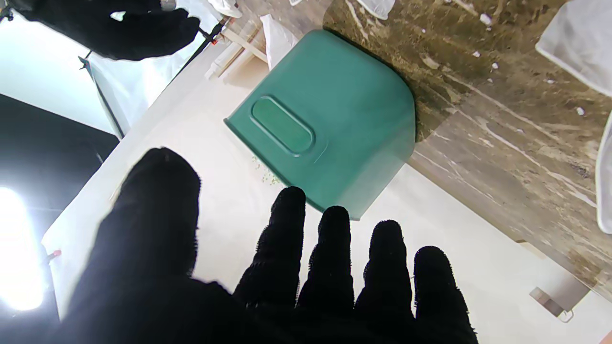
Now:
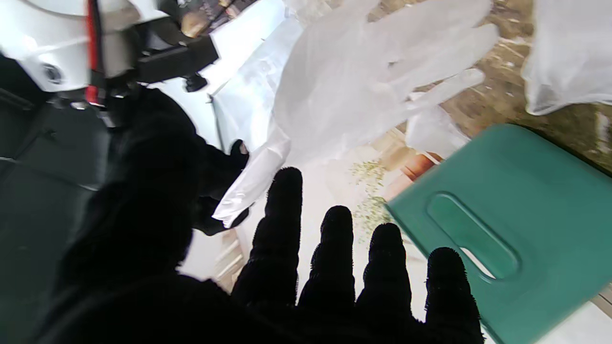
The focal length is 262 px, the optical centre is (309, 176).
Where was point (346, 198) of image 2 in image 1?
hidden
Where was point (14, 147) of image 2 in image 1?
out of view
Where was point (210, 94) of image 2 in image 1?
[83, 58]
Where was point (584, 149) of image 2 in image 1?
[359, 40]
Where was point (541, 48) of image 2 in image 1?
out of view
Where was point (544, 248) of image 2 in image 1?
[332, 122]
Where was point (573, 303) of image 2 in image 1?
[360, 162]
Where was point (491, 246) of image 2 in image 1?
[296, 129]
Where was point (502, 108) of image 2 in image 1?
[310, 16]
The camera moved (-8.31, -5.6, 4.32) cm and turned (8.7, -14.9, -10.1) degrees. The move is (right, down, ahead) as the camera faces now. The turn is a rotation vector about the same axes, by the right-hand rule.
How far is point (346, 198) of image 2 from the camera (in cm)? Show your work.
In image 1: hidden, so can't triangulate
Depth ~ 79.2 cm
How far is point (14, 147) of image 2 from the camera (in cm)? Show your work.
In image 1: out of view, so can't triangulate
Depth ~ 222.7 cm
